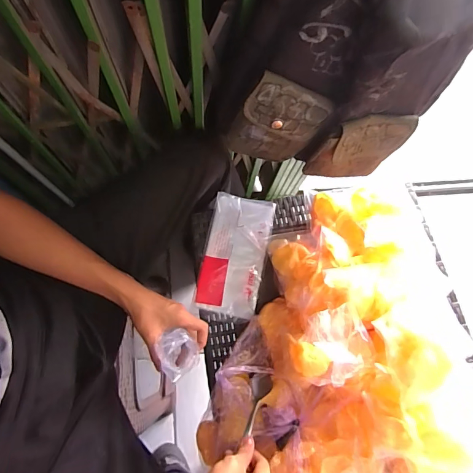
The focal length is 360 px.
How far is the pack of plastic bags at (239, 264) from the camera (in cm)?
64.5
